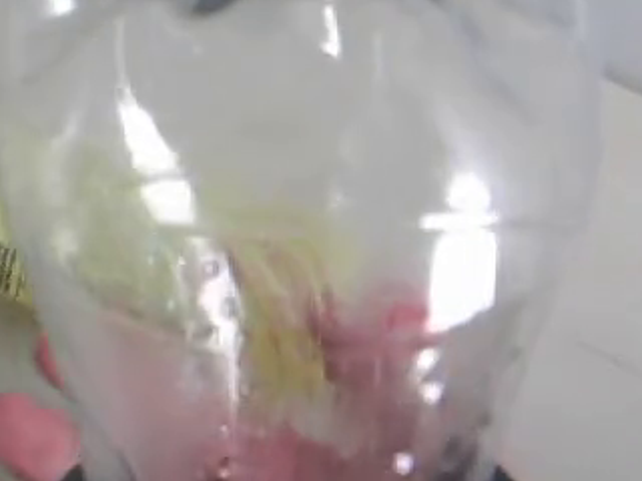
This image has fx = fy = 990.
(1) What's the range from the camera to the spot at pixel 552,423?
Solution: about 414mm
(2) What's the range from the camera to the spot at pixel 630,63?
Solution: about 493mm
(3) What's the range from the camera to the spot at pixel 630,389?
Solution: about 434mm
(4) What's the range from the camera to the spot at pixel 634,171?
Solution: about 486mm
(5) What's the range from the camera to the spot at pixel 608,305?
Solution: about 448mm
